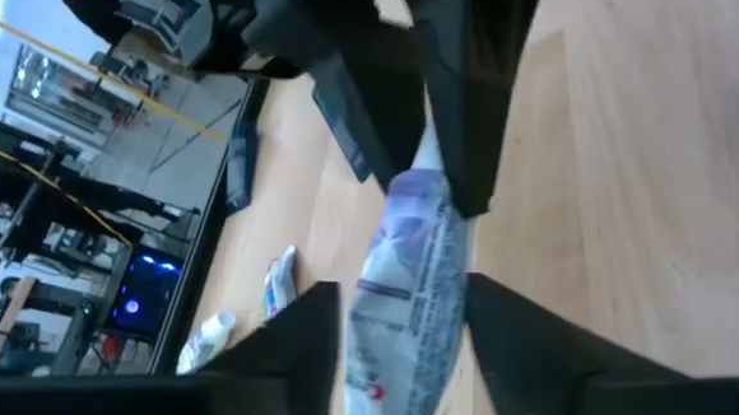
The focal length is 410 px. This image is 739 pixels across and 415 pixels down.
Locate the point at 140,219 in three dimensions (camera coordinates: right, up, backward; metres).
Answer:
(-1.550, -0.083, -2.749)

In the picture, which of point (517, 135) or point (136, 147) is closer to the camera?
point (517, 135)

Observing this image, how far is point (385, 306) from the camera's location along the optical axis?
3.99 inches

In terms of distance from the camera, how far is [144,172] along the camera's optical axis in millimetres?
3674

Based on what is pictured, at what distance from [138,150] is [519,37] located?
4172mm

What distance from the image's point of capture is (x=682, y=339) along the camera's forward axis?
12.7cm

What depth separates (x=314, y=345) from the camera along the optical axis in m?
0.073

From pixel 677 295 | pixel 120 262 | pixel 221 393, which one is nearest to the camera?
pixel 221 393

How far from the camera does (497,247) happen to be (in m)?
0.188

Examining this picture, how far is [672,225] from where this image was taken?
0.469 feet

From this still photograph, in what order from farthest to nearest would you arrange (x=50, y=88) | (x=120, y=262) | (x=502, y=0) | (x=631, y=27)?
(x=50, y=88)
(x=120, y=262)
(x=631, y=27)
(x=502, y=0)

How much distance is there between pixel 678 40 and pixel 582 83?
0.037m

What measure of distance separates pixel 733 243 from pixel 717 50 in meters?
0.079

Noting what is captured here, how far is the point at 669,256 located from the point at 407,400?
107 millimetres

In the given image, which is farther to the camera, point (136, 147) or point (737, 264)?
point (136, 147)

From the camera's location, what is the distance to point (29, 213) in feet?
7.154

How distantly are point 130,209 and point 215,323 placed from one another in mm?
2798

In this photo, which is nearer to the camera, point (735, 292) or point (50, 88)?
point (735, 292)

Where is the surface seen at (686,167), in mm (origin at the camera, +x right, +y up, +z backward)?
(113, 14, -148)

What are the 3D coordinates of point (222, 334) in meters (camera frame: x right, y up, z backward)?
(-0.110, -0.095, -0.304)

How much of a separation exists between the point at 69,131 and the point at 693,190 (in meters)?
4.222

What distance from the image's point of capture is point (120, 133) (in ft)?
11.749

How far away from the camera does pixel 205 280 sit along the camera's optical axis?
40.5cm
